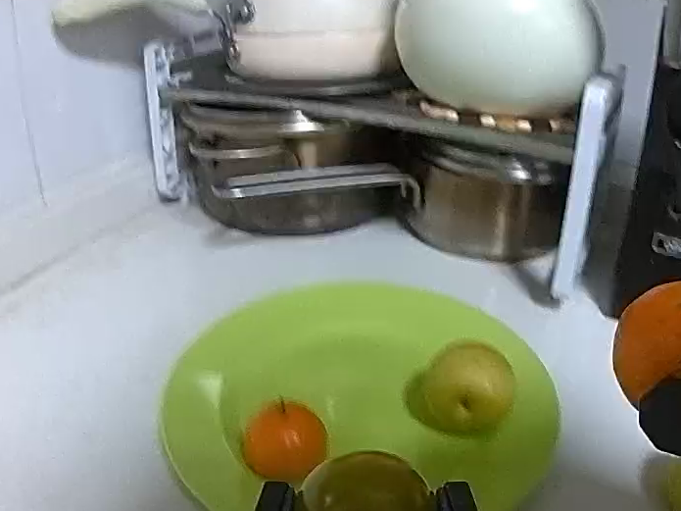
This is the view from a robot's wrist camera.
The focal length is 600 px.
Suppose you set the yellow-green pear and the white teapot one over the other. Which one could be fully concealed beneath the other, the white teapot or the yellow-green pear? the yellow-green pear
If you covered the half of the photo that doesn't show the white teapot, which half would stay visible, right or left? right
Suppose the white teapot gets bumped rightward in the photo. Does that move it toward the centre? no
Which would be more likely to stick out past the edges of a small coaster if placed on it, the white teapot or the yellow-green pear? the white teapot
Trimming the image from the bottom edge upward, which of the white teapot or the yellow-green pear stays visible longer? the white teapot
